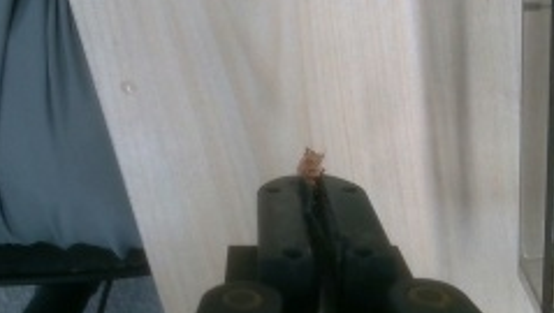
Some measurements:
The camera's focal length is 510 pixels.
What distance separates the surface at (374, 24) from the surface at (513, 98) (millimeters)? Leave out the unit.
52
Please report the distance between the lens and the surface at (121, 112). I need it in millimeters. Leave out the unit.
183
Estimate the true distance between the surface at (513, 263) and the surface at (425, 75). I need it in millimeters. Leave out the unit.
77
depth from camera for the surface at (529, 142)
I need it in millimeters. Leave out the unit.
171
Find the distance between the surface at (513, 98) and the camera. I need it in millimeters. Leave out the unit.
168
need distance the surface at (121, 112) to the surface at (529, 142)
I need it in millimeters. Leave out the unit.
142
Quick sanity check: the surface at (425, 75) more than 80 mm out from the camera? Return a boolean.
True
